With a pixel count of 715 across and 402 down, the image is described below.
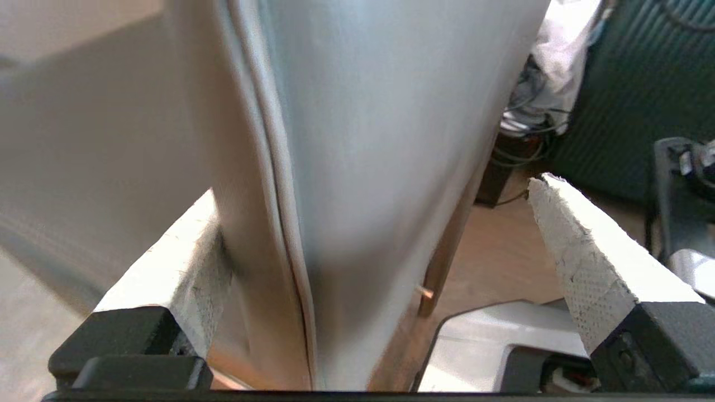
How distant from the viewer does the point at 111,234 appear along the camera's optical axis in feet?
0.793

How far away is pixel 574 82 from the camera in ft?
2.648

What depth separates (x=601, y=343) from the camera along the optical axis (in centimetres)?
8.9

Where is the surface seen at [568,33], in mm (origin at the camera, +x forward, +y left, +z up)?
(755, -447, 365)

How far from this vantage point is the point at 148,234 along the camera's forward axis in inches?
9.56

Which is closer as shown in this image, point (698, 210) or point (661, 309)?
point (661, 309)

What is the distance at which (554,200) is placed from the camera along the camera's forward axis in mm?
118

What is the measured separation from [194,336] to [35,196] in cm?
26.4

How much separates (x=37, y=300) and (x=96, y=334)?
39.13 inches

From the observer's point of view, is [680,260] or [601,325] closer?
[601,325]

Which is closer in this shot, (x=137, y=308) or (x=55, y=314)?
(x=137, y=308)

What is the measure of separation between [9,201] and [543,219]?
13.55 inches

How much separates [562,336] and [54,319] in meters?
0.996

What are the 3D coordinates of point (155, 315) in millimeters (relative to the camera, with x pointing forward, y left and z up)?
(77, 44, -24)

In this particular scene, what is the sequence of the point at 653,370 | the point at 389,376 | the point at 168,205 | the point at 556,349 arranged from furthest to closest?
the point at 389,376, the point at 556,349, the point at 168,205, the point at 653,370

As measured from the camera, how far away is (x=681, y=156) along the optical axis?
43.9cm

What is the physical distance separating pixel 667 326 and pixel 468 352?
519mm

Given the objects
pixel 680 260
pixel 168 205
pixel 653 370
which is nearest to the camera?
pixel 653 370

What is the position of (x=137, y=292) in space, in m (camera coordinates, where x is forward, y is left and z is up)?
(0.081, 0.051, -0.020)

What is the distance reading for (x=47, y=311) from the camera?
30.37 inches

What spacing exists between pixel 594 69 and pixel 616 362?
954mm

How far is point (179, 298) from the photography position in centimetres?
8.3

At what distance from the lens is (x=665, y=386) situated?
70 mm
